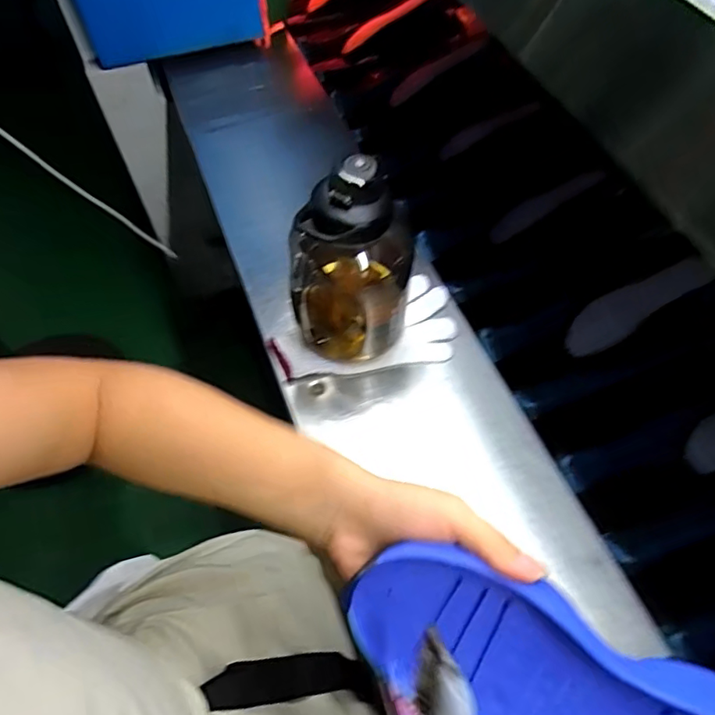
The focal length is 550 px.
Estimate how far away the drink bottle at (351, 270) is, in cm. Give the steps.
Edge pixels: (352, 154), (351, 362)
Physical size ~ 21.5 cm
Size in pixels = sqrt((352 - 351)**2 + (362 - 154)**2) = 208 px
Depth = focal length * physical size / size in pixels = 550 * 21.5 / 208 = 56.9 cm
